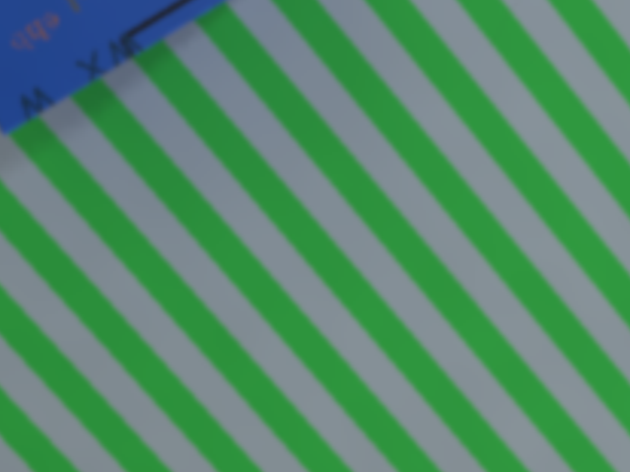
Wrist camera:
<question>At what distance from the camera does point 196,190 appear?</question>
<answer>0.302m</answer>
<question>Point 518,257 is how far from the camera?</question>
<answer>0.329m</answer>
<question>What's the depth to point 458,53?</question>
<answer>0.312m</answer>
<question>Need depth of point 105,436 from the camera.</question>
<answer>0.310m</answer>
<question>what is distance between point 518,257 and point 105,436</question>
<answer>0.139m</answer>
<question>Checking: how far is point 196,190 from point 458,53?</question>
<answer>0.088m</answer>
